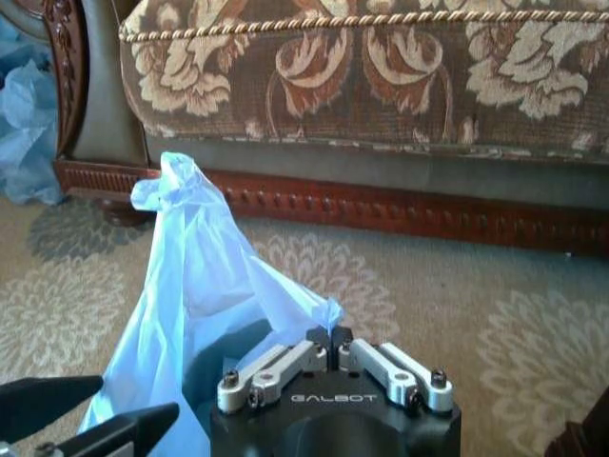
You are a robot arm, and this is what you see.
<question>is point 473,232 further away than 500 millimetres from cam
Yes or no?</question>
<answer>yes</answer>
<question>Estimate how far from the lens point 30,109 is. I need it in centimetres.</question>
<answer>90.2 centimetres</answer>
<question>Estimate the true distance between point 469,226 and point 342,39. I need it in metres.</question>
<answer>0.431 metres</answer>
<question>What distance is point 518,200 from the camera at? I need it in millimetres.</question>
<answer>684 millimetres</answer>
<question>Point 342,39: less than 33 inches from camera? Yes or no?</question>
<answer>yes</answer>
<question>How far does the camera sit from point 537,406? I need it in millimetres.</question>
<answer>550 millimetres</answer>
